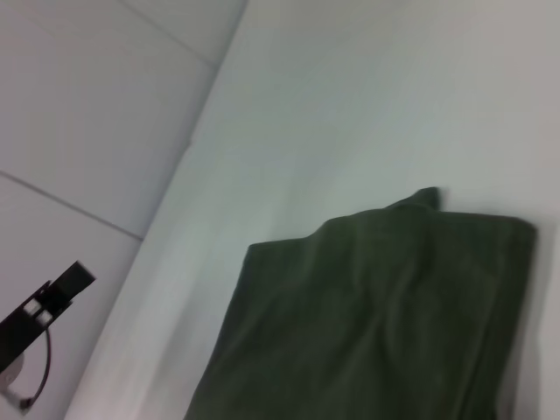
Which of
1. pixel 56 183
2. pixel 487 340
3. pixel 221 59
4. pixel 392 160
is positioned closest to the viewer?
pixel 487 340

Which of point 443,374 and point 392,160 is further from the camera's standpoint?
point 392,160

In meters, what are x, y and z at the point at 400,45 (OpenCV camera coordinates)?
(0.107, -0.156, 0.498)

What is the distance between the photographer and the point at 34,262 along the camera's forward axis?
0.887 m

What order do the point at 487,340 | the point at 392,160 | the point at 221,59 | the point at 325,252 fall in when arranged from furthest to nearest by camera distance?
the point at 221,59 → the point at 392,160 → the point at 325,252 → the point at 487,340

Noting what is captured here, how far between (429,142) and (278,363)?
0.629 feet

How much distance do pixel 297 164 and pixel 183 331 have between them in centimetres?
23.3

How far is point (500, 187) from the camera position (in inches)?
12.33

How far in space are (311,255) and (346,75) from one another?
0.261 meters

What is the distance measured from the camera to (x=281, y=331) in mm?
362

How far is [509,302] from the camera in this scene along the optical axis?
0.257 metres

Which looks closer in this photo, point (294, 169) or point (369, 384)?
point (369, 384)

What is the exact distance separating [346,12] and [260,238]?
30.4 centimetres

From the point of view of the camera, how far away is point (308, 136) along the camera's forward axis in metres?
0.573

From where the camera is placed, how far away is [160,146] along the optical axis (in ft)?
3.341

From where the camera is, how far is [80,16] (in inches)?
38.09

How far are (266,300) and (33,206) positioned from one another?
2.111 ft

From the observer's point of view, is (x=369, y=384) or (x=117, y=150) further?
(x=117, y=150)

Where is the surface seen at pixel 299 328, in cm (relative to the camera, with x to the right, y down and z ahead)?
(0.9, 7.6, 34.7)

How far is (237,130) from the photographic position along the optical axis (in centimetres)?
79.9

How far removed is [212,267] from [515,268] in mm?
418

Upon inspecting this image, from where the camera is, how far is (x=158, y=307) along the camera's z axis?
72.2cm

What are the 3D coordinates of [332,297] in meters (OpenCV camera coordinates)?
(0.030, 0.053, 0.331)
